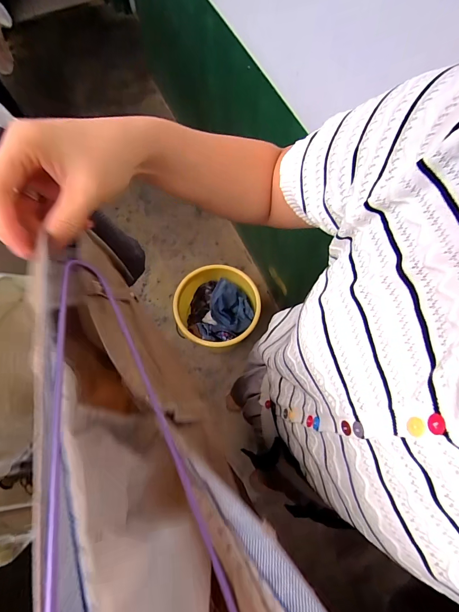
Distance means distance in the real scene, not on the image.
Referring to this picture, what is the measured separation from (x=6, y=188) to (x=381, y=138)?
263 mm

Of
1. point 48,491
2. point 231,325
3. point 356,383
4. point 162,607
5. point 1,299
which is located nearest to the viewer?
point 48,491

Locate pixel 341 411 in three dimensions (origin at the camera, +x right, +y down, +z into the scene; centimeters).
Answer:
(9.6, 9.0, 28.0)

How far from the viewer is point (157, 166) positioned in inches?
11.59

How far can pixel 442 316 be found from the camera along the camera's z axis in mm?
203

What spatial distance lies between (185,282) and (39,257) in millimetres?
1094

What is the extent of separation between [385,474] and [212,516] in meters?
0.131

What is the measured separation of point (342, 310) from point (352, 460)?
0.126 m

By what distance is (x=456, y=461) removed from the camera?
197mm

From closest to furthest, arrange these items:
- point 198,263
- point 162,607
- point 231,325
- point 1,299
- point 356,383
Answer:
1. point 162,607
2. point 356,383
3. point 1,299
4. point 231,325
5. point 198,263

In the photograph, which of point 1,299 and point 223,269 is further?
point 223,269

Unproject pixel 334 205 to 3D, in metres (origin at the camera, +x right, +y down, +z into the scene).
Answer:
(0.095, -0.090, 0.295)

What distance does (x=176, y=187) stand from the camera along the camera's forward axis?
33.2cm

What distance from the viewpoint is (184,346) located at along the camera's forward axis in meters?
1.569

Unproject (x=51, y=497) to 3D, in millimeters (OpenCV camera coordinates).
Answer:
(-78, 83, 143)

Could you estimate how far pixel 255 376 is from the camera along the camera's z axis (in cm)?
58.6

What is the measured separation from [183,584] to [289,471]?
296 millimetres

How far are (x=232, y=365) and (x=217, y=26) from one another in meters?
1.221

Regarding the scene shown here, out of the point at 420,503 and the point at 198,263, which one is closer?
the point at 420,503

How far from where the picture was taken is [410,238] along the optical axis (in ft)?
0.735

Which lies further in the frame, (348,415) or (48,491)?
(348,415)

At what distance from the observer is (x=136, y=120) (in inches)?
10.60

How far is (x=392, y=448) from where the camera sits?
237 millimetres
